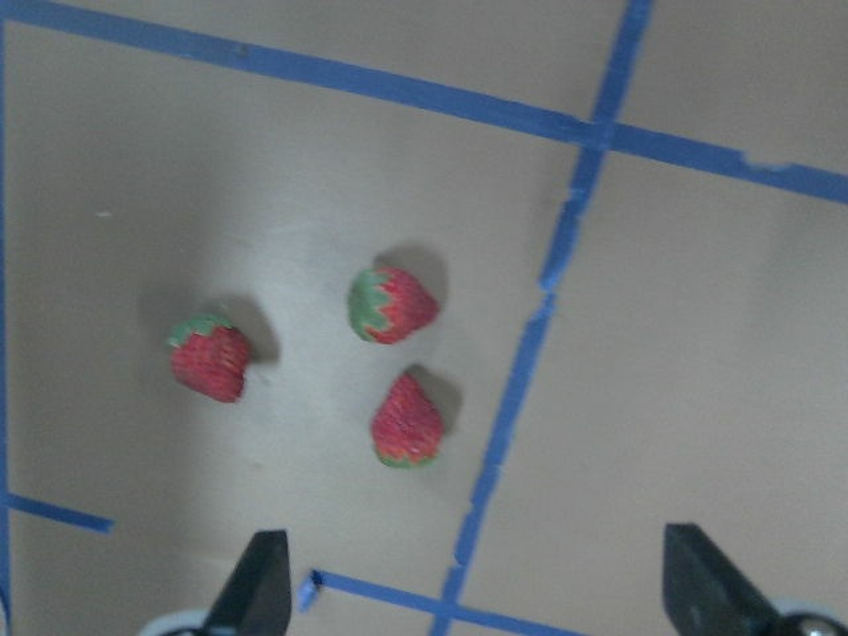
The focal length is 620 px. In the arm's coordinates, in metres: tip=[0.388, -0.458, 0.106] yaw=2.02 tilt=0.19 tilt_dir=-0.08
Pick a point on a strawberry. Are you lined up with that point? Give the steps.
Strawberry: pixel (210, 357)
Going straight down, the gripper lands at: (480, 385)
Gap right in the image ≈ -0.107 m
Gap up in the image ≈ 0.023 m
Image right, in the arm's axes = (cos(yaw), sin(yaw)) = (cos(2.02), sin(2.02)) = (-0.434, 0.901)
Image up, in the arm's axes = (-sin(yaw), cos(yaw)) = (-0.901, -0.434)
Move = gap right × image right + gap up × image up = -0.107 × (-0.434, 0.901) + 0.023 × (-0.901, -0.434) = (0.026, -0.106) m
Target = tip + move = (0.388, -0.458) + (0.026, -0.106) = (0.414, -0.564) m
Distance to move = √(0.026² + (-0.106)²) = 0.109 m
Lined up (within 0.02 m)? 0.109 ≥ 0.02, so no
